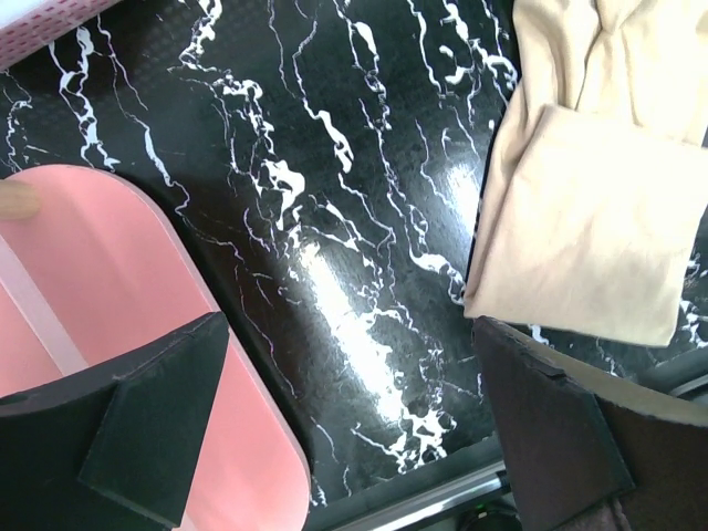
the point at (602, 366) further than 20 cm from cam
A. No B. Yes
B. Yes
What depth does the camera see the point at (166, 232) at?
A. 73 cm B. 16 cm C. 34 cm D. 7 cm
C. 34 cm
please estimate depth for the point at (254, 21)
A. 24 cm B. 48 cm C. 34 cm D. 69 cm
C. 34 cm
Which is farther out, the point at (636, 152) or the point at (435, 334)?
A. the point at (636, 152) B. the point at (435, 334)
B. the point at (435, 334)
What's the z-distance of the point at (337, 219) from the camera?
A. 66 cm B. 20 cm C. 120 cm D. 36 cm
D. 36 cm
